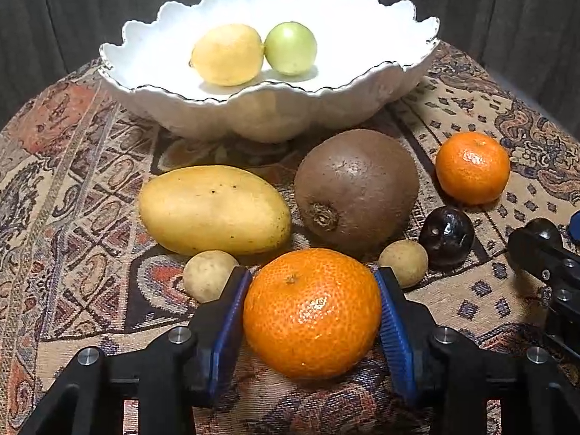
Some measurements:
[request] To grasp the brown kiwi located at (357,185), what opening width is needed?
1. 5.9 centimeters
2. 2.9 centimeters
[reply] 1. 5.9 centimeters
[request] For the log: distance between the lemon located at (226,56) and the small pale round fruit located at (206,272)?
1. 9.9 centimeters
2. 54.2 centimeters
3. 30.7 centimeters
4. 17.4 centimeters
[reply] 4. 17.4 centimeters
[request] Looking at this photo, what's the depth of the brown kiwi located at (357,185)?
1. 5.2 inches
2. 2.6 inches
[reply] 1. 5.2 inches
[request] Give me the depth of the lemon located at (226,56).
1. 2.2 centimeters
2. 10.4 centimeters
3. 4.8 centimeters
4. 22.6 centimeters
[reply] 4. 22.6 centimeters
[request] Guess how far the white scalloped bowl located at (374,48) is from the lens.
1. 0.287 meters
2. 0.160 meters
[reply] 1. 0.287 meters
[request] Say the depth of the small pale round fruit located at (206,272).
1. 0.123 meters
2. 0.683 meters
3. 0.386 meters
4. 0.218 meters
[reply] 1. 0.123 meters
